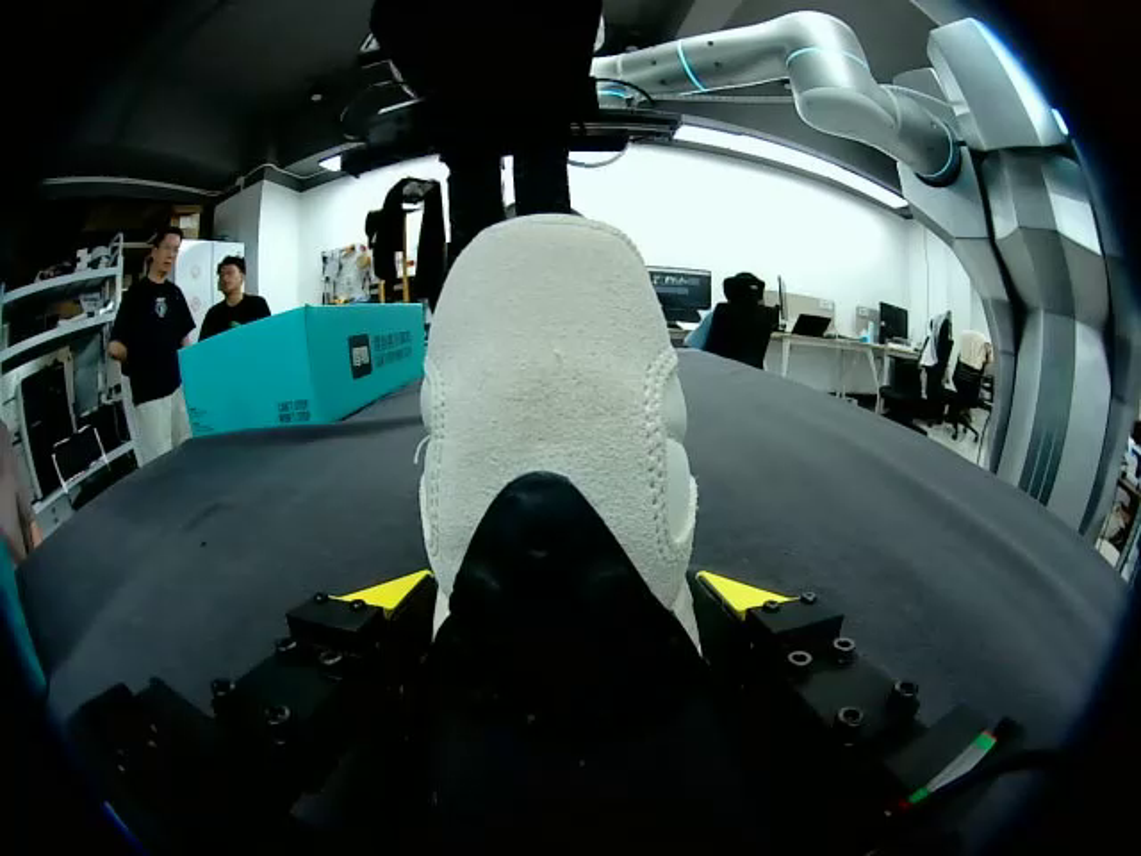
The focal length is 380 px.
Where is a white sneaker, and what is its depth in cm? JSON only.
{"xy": [553, 361], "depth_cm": 7.9}
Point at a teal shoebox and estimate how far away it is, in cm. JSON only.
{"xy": [311, 364], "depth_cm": 33.3}
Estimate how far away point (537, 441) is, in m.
0.078
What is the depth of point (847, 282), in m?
2.920
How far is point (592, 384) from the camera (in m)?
0.079
